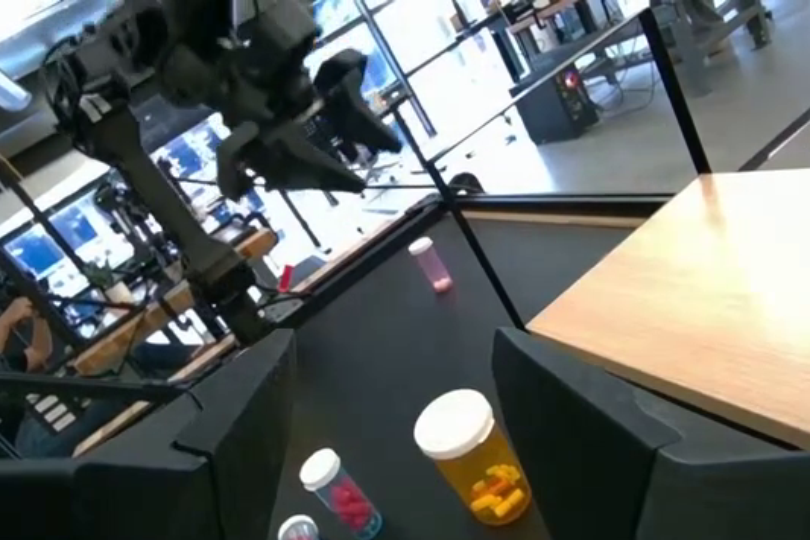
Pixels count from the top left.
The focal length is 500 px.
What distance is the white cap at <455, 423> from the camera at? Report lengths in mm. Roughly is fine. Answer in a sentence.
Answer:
Along the camera's viewing axis, the white cap at <455, 423> is 263 mm out.
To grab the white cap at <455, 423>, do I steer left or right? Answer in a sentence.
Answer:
With respect to the fingers, the white cap at <455, 423> is located on the right.
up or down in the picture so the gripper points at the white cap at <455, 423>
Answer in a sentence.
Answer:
From the wrist cam's viewpoint, getting the tool on the white cap at <455, 423> means going down.
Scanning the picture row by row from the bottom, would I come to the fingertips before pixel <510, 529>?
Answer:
No.
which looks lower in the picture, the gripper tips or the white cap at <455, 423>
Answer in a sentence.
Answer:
In the picture, the white cap at <455, 423> appears lower than the gripper tips.
